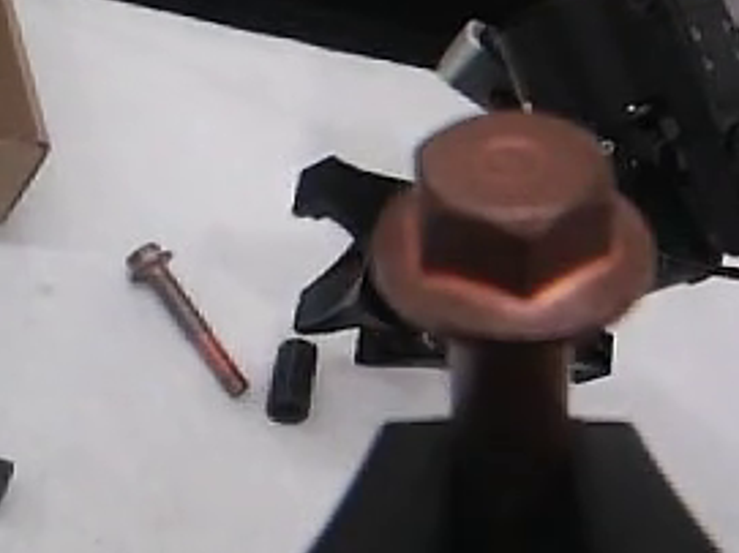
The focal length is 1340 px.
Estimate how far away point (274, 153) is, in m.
0.662
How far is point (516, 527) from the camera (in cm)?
10.6
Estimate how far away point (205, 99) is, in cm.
65.8
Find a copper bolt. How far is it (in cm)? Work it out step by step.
Pixel: (145, 260)
Edge pixels: (137, 248), (246, 381)
Size in the image = sqrt((246 - 137)^2 + (381 - 248)^2) = 172 px
Actual size: about 7.1 cm
Distance from the camera = focal length * actual size / size in the image = 1340 * 7.1 / 172 = 55.3 cm
